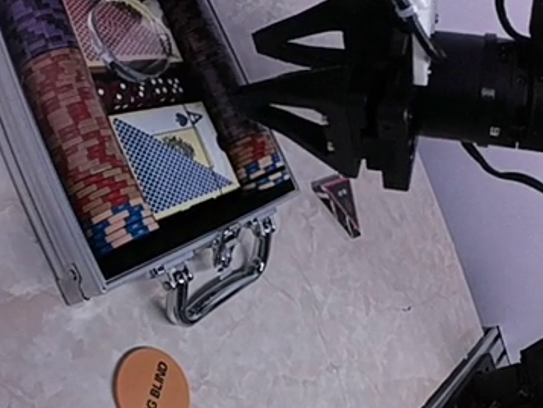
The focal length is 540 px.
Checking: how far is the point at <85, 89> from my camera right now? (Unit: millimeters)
It's about 252 mm away.
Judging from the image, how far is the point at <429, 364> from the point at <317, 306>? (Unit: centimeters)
Roughly 21.0 cm.
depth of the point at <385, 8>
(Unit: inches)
Depth: 8.5 in.
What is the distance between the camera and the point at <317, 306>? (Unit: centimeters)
Maybe 42.6 cm.
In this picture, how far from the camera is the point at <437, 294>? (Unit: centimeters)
Looks like 64.8 cm.
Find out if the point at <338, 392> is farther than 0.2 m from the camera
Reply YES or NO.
YES.
